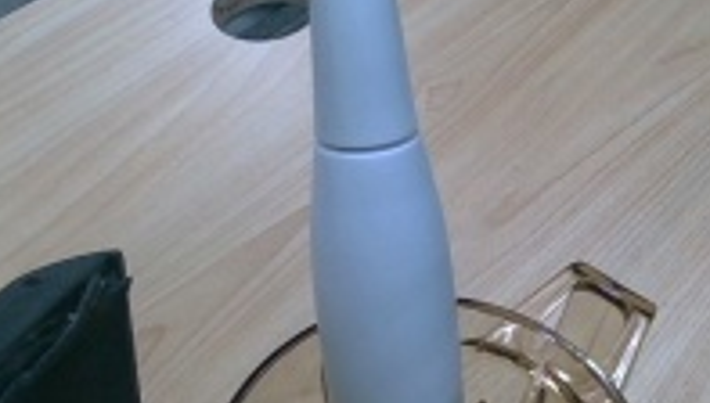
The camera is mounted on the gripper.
Give the 3D distance separating the point at (275, 91) and the point at (322, 52). I need it in inches. Roughly is fine.
Around 9 inches, point to point.
Which of these two is further from the camera: the point at (322, 52), the point at (66, 88)?
The point at (66, 88).
Determine whether the point at (275, 152) is located at a distance greater than 17 inches from the camera. (Y/N)
N
How far does the point at (16, 160) lie from the point of view of this shot, in inches? Roughly is fine.
Its depth is about 12 inches.
Give the depth of the point at (120, 235) relative to the camera. I need it in inches. Roughly is fine.
Close to 11 inches.
